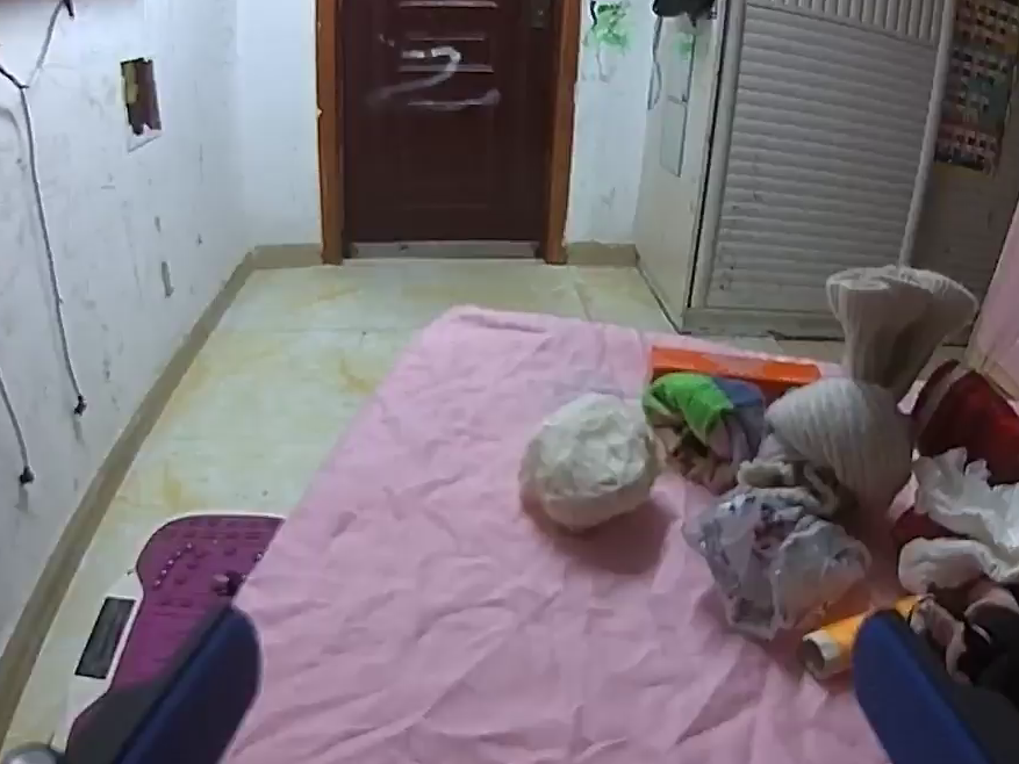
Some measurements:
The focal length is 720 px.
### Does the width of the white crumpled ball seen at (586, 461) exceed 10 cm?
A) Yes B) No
B) No

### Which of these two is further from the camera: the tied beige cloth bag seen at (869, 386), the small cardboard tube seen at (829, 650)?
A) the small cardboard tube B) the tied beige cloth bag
B) the tied beige cloth bag

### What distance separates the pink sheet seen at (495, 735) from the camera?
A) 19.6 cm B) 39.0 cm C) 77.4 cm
A) 19.6 cm

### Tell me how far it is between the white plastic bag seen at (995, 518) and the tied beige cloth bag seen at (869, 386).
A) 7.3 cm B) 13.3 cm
A) 7.3 cm

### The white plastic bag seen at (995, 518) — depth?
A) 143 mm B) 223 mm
B) 223 mm

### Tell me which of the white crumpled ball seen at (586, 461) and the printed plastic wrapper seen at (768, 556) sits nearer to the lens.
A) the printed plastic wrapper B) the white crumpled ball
A) the printed plastic wrapper

